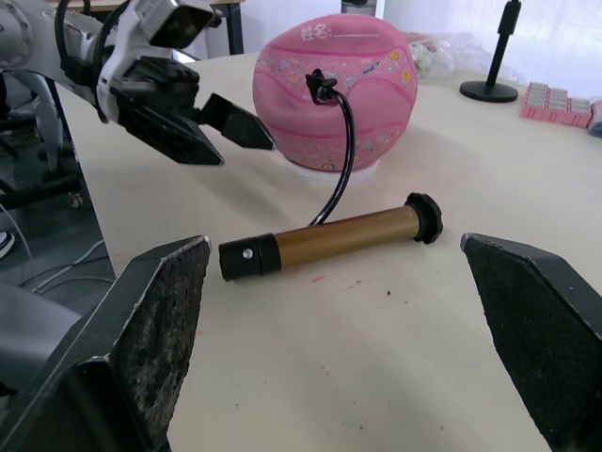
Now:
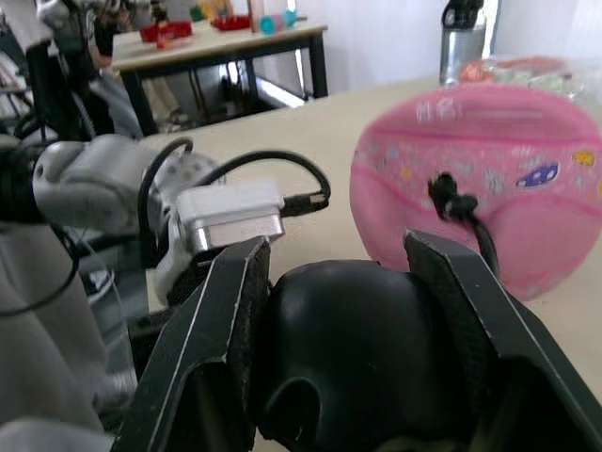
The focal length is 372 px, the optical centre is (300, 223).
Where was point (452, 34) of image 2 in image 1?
[349, 7]
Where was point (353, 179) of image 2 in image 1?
[256, 78]
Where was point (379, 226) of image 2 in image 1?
[273, 106]
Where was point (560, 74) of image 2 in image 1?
[424, 44]
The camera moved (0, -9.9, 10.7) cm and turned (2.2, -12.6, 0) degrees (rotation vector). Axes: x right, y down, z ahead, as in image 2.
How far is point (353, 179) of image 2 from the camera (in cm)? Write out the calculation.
In image 1: (256, 78)
Lens distortion: small
Corrected for the turn = (256, 78) rotated by (-2.2, 12.6, 0) degrees = (338, 94)
Shift in y = 94 - 179 = -85 px
Pixels from centre = 94 - 223 = -129 px
Depth = (focal length * move down - pixels from centre * move ahead) / shift = (372 * (-9.9) - (-129) * 10.7) / (-85) = (-3682.8 - (-1380.3)) / (-85) = -2302.5 / (-85) = 27.1 cm
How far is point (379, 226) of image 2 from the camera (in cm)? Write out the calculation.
In image 1: (273, 106)
Lens distortion: small
Corrected for the turn = (273, 106) rotated by (-2.2, 12.6, 0) degrees = (355, 121)
Shift in y = 121 - 226 = -105 px
Pixels from centre = 121 - 223 = -102 px
Depth = (focal length * move down - pixels from centre * move ahead) / shift = (372 * (-9.9) - (-102) * 10.7) / (-105) = (-3682.8 - (-1091.4)) / (-105) = -2591.4 / (-105) = 24.7 cm
